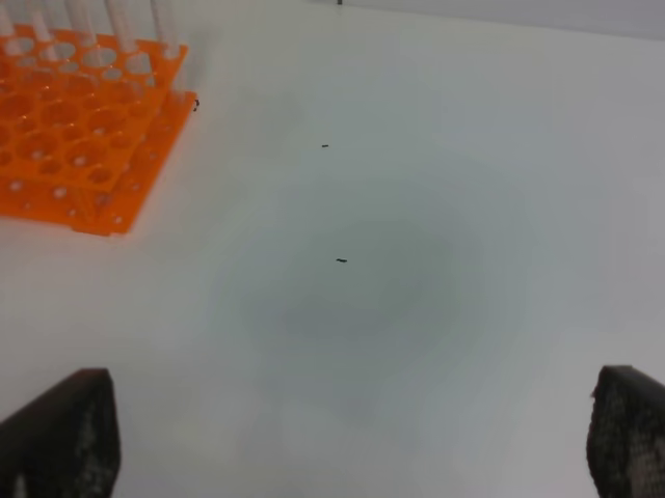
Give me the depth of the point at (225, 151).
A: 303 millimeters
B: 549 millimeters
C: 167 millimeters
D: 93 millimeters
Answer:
B: 549 millimeters
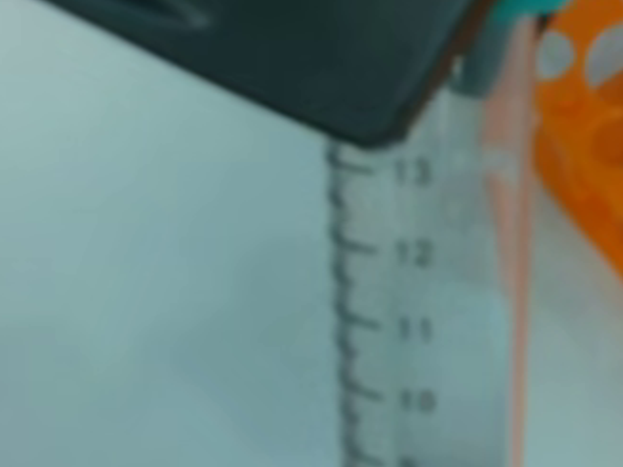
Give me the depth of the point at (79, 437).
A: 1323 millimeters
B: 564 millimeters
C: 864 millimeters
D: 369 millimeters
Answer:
D: 369 millimeters
